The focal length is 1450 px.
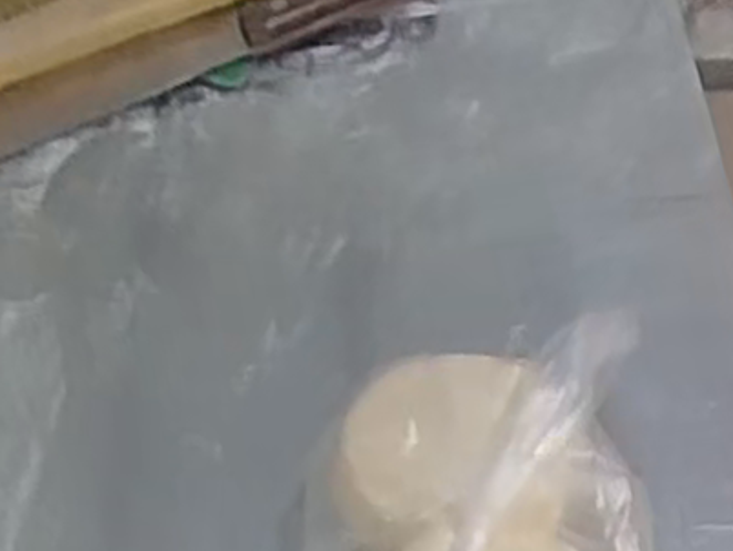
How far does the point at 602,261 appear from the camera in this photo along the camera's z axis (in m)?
0.709

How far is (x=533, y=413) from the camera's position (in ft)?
1.890

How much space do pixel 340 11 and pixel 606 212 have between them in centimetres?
20.2

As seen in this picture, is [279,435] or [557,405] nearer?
[557,405]

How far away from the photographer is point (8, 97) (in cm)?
78.7

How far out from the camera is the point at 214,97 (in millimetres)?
790

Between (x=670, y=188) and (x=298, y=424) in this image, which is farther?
(x=670, y=188)

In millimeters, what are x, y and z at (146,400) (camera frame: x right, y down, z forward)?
(-99, 57, 657)

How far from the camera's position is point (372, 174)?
75.1 centimetres

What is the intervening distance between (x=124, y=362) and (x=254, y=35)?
22.4cm

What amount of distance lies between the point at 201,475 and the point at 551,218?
0.225 metres

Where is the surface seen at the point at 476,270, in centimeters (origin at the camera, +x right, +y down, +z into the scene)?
(5.4, -0.2, 71.1)

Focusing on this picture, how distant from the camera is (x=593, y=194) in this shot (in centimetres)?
73.9

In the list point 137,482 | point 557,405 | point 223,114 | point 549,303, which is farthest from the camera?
point 223,114

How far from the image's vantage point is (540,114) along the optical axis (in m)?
0.789

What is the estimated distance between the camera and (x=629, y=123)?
0.780 meters

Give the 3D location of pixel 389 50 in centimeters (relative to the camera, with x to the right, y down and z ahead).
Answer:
(1.3, -12.5, 81.9)

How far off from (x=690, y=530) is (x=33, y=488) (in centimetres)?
28.1

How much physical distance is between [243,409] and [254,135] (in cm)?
17.3

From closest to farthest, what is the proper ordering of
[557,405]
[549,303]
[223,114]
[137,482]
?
[557,405] → [137,482] → [549,303] → [223,114]

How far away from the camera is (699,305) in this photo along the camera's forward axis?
26.85 inches

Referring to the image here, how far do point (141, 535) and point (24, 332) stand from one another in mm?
126
